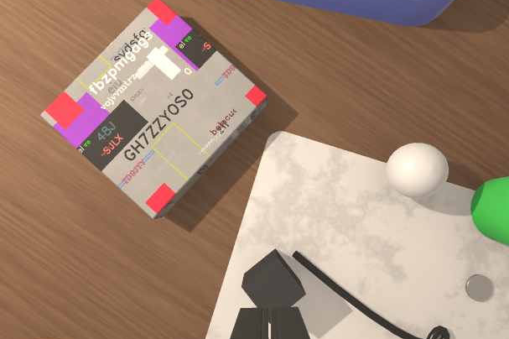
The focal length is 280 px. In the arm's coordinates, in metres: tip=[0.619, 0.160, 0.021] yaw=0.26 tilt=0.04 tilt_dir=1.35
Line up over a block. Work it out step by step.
Block: at (272, 284)
Where the gripper would land: (266, 284)
Offset right in the picture ≈ 0.004 m
Offset up in the picture ≈ 0.000 m
Picture right, in the arm's axes = (cos(yaw), sin(yaw)) = (cos(0.26), sin(0.26)) = (0.966, 0.257)
Picture up, in the arm's axes = (-sin(yaw), cos(yaw)) = (-0.257, 0.966)
Move = offset right · picture right + offset up · picture up = 0.004 · (0.966, 0.257) + 0.000 · (-0.257, 0.966) = (0.004, 0.001) m
Goal = tip + move = (0.619, 0.160) + (0.004, 0.001) = (0.623, 0.161) m
Length of the move = √(0.004² + 0.001²) = 0.004 m
Already lined up (within 0.02 m)? 0.004 < 0.02, so yes
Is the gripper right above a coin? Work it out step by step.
Coin: at (479, 287)
Where the gripper would land: (266, 284)
Offset right in the picture ≈ 0.165 m
Offset up in the picture ≈ -0.017 m
Picture right, in the arm's axes = (cos(yaw), sin(yaw)) = (cos(0.26), sin(0.26)) = (0.966, 0.257)
Picture up, in the arm's axes = (-sin(yaw), cos(yaw)) = (-0.257, 0.966)
Move = offset right · picture right + offset up · picture up = 0.165 · (0.966, 0.257) + (-0.017) · (-0.257, 0.966) = (0.164, 0.026) m
Goal = tip + move = (0.619, 0.160) + (0.164, 0.026) = (0.783, 0.186) m
Length of the move = √(0.164² + 0.026²) = 0.166 m
Lined up (within 0.02 m)? 0.166 ≥ 0.02, so no
